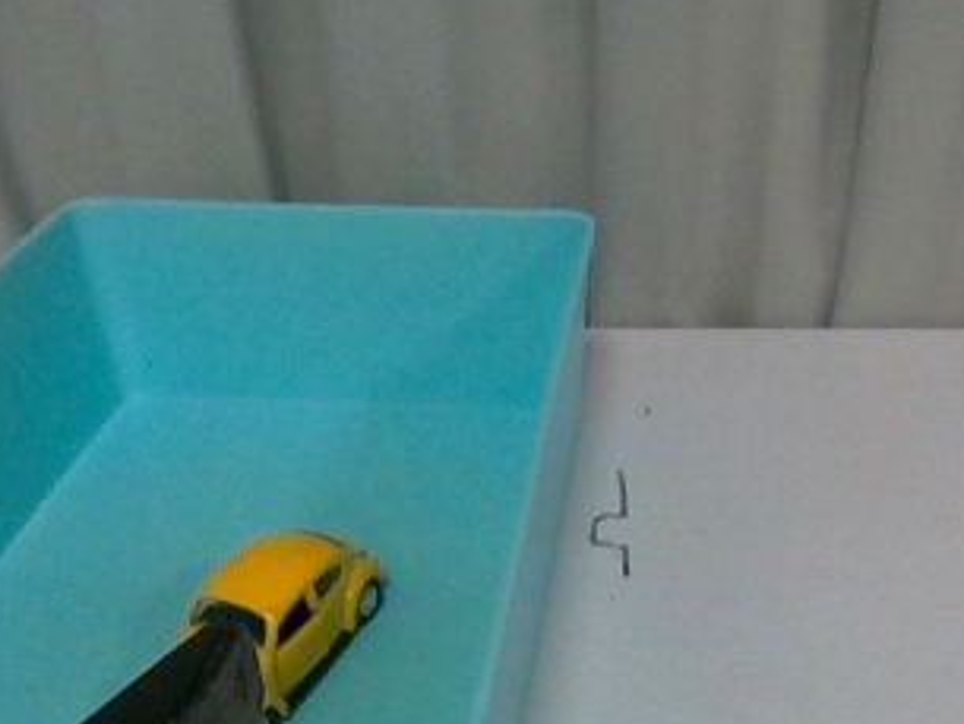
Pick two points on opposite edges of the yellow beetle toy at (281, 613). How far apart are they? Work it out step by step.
Real size ~ 4.9 cm
Edge pixels: (222, 565), (332, 655)
Apparent size = sqrt((332 - 222)**2 + (655 - 565)**2) = 142 px
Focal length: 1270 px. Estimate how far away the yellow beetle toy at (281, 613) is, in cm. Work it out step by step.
Depth = focal length * real size / apparent size = 1270 * 4.9 / 142 = 43.8 cm
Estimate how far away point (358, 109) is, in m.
0.550
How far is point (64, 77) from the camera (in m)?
0.550
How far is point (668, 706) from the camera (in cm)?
43.5
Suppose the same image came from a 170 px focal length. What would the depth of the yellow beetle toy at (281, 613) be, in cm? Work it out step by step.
Depth = focal length * real size / apparent size = 170 * 4.9 / 142 = 5.9 cm
